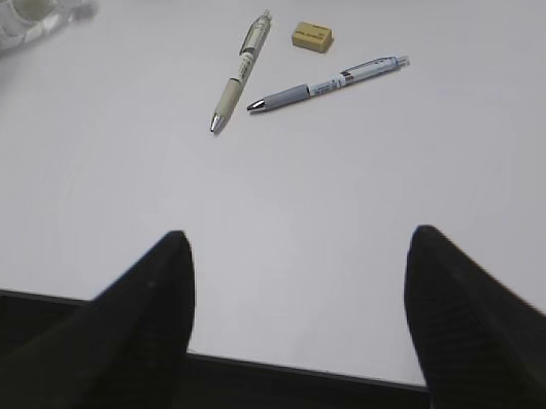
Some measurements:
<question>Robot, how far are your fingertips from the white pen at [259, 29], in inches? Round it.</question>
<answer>15 inches.</answer>
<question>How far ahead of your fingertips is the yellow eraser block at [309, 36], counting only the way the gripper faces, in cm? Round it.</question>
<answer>36 centimetres.</answer>
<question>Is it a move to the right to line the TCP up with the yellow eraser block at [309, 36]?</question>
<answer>Yes.</answer>
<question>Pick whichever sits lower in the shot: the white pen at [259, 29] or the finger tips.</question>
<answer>The finger tips.</answer>
